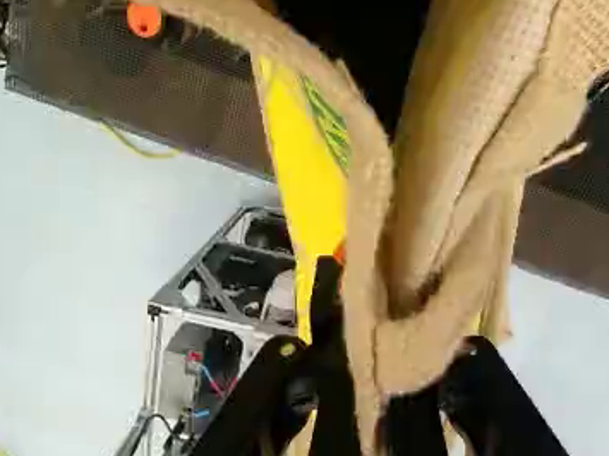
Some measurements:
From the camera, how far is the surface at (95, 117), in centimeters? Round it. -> about 57 cm
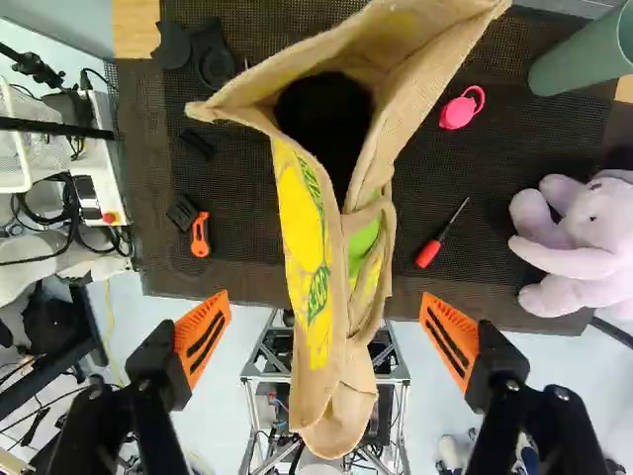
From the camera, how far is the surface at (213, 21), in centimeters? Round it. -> about 41 cm
